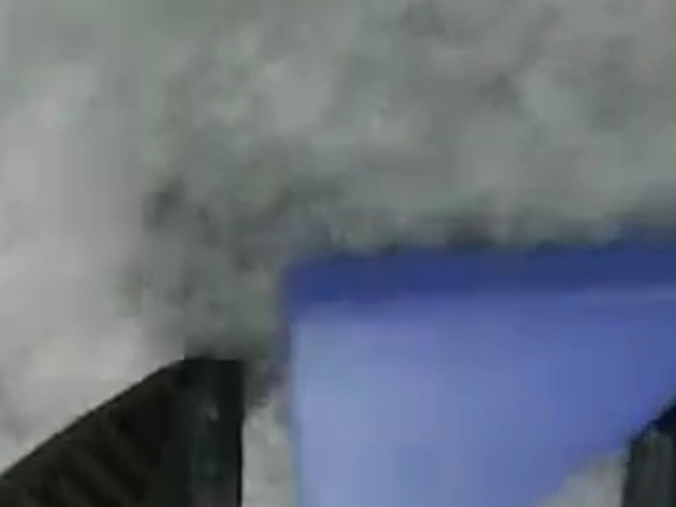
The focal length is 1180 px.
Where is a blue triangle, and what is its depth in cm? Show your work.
Location: (458, 382)
Endpoints: (403, 252), (572, 474)
Size in the image = √((572 - 403)² + (474 - 252)²) = 279 px
Real size ≈ 2.7 cm
Distance from the camera = focal length · real size / size in the image = 1180 · 2.7 / 279 = 11.4 cm
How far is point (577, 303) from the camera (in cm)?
10.1
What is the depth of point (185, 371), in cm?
11.1
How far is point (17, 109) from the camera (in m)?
0.10
